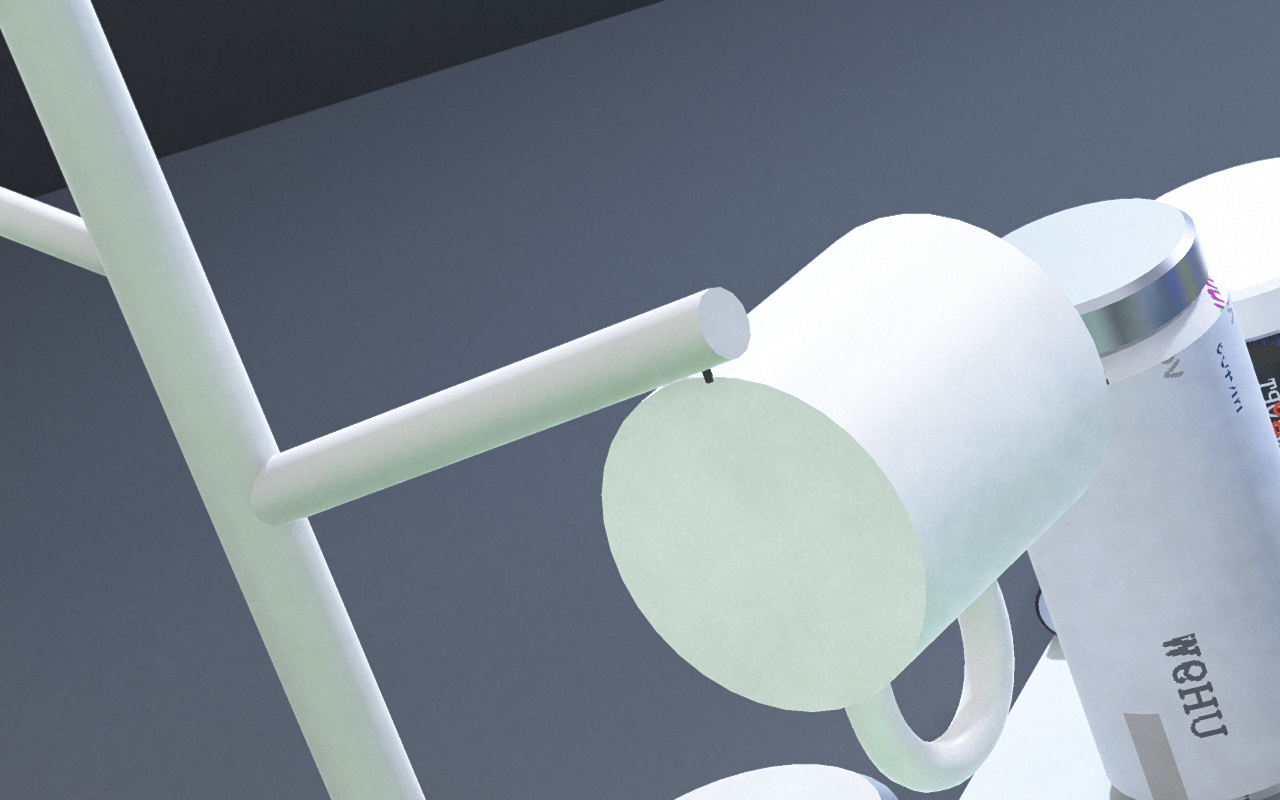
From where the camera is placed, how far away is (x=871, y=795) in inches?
46.68

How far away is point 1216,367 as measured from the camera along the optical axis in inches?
45.22

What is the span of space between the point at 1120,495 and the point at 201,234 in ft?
2.385

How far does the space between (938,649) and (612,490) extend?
0.407 metres

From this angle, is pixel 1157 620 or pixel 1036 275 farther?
pixel 1157 620

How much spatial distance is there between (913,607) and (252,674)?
0.583m

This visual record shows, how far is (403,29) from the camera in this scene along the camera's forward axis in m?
1.883

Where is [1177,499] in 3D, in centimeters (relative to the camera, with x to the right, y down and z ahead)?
(12.8, 2.4, 115.1)

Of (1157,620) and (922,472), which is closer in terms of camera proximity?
(922,472)

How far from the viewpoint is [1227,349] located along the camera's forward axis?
3.781ft

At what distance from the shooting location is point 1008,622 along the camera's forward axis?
97.4cm

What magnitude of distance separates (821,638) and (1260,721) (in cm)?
28.8

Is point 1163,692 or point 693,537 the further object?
point 1163,692

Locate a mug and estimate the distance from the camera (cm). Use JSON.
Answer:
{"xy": [864, 482], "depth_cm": 89.3}

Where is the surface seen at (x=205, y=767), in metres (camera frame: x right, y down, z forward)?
(-0.127, 0.107, 1.411)

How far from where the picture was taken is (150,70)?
1.895 meters

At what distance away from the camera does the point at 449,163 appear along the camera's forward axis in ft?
5.883

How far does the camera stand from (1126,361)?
3.737 feet
